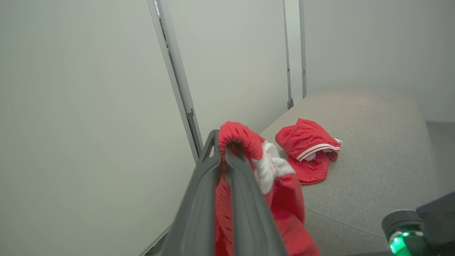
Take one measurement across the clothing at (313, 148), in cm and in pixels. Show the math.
Actual size ≈ 15.5 cm
Endpoints: (297, 121), (327, 172)
Apparent size = √((327 - 297)² + (172 - 121)²) = 59 px
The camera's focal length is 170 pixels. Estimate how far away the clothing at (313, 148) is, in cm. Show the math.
Depth = focal length · actual size / apparent size = 170 · 15.5 / 59 = 44.7 cm
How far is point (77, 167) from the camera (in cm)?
47.2
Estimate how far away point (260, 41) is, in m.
1.07
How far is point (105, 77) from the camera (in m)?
0.50
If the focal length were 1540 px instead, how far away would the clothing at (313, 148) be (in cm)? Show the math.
Depth = focal length · actual size / apparent size = 1540 · 15.5 / 59 = 404.6 cm
